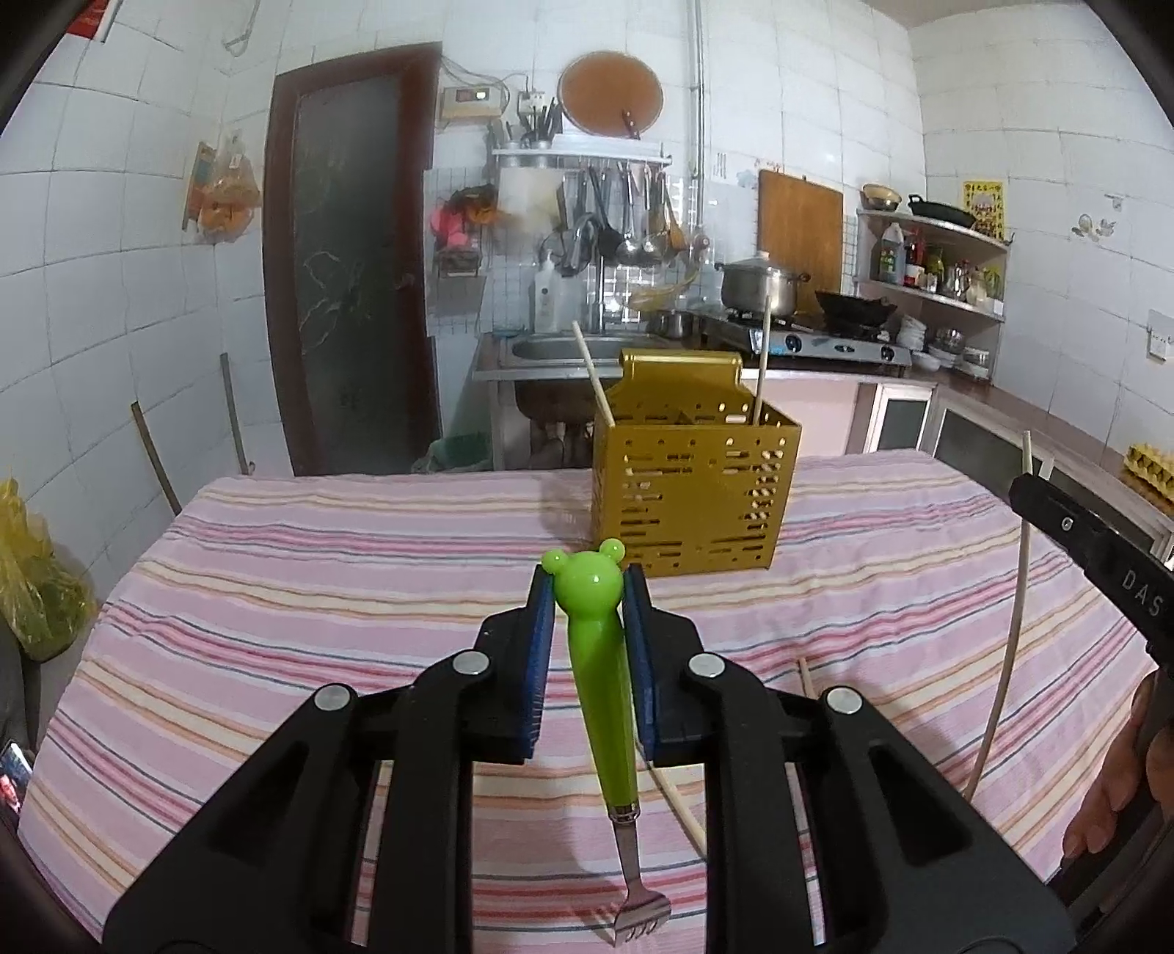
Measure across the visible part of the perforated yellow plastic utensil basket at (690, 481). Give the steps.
Actual size ~ 18.5 cm
Edges: (695, 572), (698, 351)
Apparent size = sqrt((698 - 695)**2 + (572 - 351)**2) = 221 px
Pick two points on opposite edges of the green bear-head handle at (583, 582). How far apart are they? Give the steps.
Actual size ~ 1.7 cm
Edges: (555, 588), (622, 575)
Apparent size = sqrt((622 - 555)**2 + (588 - 575)**2) = 68 px
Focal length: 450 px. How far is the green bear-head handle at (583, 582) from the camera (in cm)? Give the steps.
Depth = focal length * actual size / apparent size = 450 * 1.7 / 68 = 11.2 cm
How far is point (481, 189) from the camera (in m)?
1.207
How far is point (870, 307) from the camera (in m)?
1.238
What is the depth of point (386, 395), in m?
1.543
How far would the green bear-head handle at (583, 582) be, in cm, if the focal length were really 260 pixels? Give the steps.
Depth = focal length * actual size / apparent size = 260 * 1.7 / 68 = 6.5 cm
